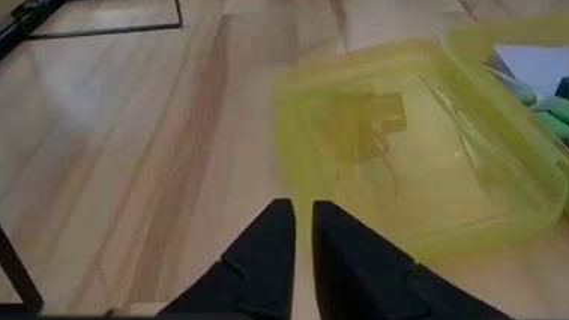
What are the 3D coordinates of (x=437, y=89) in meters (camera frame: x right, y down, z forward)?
(0.127, -0.059, 0.406)

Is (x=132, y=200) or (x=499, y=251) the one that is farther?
(x=132, y=200)

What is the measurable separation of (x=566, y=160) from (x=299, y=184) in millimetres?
158

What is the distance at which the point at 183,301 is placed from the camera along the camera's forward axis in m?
0.063

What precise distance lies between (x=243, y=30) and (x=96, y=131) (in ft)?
0.723

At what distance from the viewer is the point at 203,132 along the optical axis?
39.3cm

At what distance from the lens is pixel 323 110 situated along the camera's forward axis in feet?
1.317

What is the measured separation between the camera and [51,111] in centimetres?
44.0

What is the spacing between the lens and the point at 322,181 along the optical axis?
0.332 meters

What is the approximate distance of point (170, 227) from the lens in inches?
12.21

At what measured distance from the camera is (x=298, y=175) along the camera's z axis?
34.0 centimetres

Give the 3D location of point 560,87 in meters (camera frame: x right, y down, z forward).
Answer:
(0.201, -0.053, 0.359)

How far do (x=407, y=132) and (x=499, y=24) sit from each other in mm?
170

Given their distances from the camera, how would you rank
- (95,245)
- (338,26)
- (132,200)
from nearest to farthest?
(95,245) → (132,200) → (338,26)

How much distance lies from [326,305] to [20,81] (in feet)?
1.657

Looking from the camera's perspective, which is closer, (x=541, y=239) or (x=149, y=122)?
(x=541, y=239)

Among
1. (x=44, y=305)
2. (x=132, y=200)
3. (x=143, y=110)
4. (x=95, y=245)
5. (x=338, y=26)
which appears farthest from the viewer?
(x=338, y=26)

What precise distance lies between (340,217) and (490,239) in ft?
0.694

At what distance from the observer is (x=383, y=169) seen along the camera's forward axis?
1.104 ft

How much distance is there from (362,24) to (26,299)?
1.403 feet

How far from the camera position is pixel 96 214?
0.324 metres

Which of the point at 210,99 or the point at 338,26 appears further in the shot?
the point at 338,26

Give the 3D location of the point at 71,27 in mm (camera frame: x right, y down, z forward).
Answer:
(-274, -169, 607)
